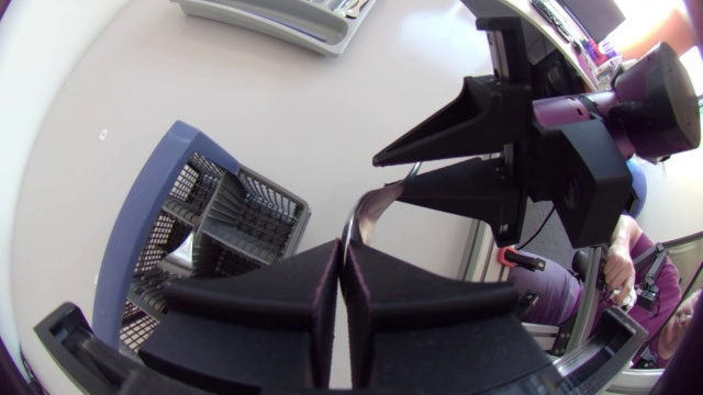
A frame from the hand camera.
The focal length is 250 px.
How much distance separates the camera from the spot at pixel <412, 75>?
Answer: 40.0 cm
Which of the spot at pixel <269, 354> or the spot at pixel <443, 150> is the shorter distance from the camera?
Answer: The spot at pixel <269, 354>
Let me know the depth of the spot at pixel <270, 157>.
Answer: 31.7 cm
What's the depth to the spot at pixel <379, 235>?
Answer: 32.2 cm
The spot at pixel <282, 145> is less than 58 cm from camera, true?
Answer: Yes
